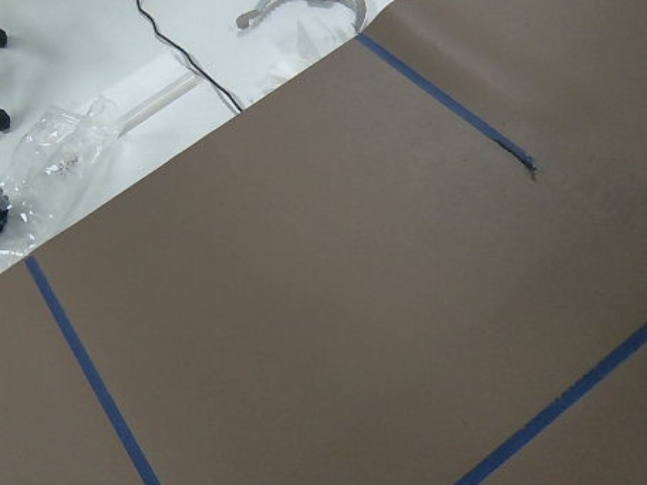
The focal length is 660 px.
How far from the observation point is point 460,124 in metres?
0.62

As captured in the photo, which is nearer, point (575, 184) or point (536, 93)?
point (575, 184)

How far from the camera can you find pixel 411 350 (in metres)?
0.51

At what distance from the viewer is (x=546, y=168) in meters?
0.58

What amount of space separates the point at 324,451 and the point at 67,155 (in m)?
0.51

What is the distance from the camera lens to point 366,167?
60.7 centimetres

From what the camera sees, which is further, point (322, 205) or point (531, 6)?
point (531, 6)

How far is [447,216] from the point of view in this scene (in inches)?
22.28

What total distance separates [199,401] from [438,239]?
234 mm

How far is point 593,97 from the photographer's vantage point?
2.000 feet

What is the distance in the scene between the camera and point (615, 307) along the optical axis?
0.50 m

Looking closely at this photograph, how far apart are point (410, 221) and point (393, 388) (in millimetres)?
150

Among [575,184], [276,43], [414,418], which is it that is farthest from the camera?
[276,43]

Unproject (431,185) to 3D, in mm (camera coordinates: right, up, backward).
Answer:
(94, 50, -586)

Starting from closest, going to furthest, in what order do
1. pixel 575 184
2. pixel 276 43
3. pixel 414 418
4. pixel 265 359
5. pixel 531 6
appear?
pixel 414 418 → pixel 265 359 → pixel 575 184 → pixel 531 6 → pixel 276 43

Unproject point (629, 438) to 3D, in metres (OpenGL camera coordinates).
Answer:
(0.204, -0.132, -0.451)

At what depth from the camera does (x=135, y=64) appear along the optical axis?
888 millimetres

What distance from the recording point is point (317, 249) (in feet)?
1.86

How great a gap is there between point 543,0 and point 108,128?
515 mm

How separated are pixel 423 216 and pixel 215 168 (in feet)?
0.68

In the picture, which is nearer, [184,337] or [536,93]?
[184,337]

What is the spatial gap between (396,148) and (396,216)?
0.08 m

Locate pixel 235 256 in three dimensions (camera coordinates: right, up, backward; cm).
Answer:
(-7.7, -1.2, -57.7)
